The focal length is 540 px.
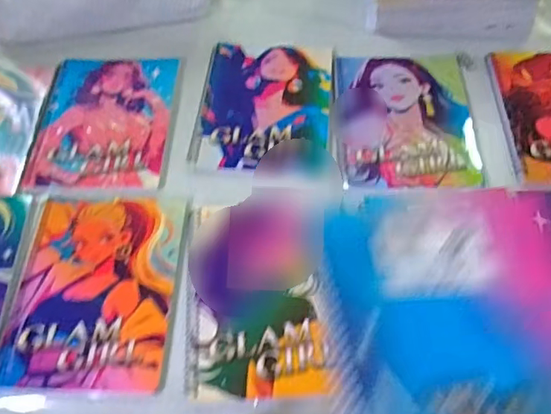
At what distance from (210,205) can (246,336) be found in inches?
5.75

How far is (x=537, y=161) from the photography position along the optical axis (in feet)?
1.864

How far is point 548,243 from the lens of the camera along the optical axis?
20.00 inches

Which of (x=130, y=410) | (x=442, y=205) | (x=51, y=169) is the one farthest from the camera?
(x=51, y=169)

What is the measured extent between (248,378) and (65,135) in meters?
0.345

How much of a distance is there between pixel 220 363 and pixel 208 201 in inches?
6.70

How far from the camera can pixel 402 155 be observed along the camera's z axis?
0.581m

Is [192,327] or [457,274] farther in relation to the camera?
[192,327]

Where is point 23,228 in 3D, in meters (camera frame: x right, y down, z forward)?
(-0.254, 0.021, 0.545)

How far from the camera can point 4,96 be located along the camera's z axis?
644mm

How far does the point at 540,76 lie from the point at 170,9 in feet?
1.475

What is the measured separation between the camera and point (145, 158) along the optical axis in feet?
1.936

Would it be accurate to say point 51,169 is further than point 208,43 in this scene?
No

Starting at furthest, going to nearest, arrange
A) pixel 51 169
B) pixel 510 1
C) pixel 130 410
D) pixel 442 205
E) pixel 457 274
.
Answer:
1. pixel 510 1
2. pixel 51 169
3. pixel 442 205
4. pixel 130 410
5. pixel 457 274

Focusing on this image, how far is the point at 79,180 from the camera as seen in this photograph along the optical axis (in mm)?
573

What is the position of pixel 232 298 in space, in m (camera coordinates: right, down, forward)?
(-0.039, 0.085, 0.499)

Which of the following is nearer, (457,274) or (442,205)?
(457,274)

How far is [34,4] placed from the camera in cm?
66.0

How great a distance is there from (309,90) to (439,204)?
8.40 inches

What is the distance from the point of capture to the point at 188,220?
546 mm

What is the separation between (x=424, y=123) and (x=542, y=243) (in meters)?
0.180

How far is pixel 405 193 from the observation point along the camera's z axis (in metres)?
0.545

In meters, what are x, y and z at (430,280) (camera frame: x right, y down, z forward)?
(0.090, 0.042, 0.313)
